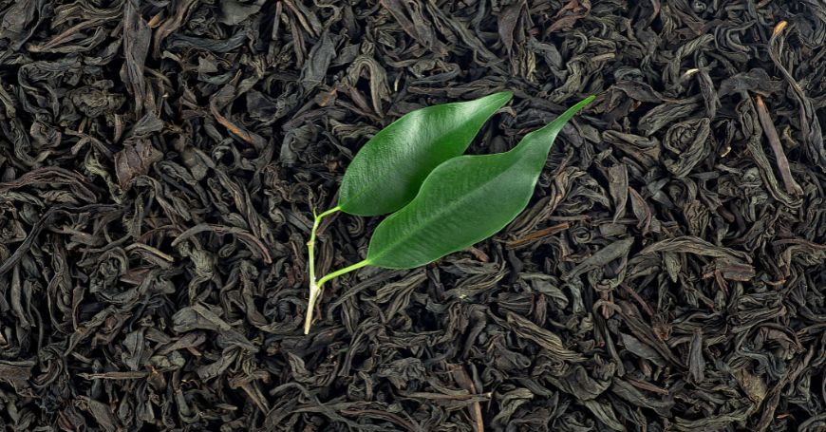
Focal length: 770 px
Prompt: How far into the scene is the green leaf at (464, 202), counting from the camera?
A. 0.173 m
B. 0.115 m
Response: A.

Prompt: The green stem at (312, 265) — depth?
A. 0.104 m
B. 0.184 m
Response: B.

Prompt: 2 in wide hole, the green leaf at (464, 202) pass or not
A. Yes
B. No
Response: A.

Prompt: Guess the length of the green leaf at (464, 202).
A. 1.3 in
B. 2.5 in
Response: B.

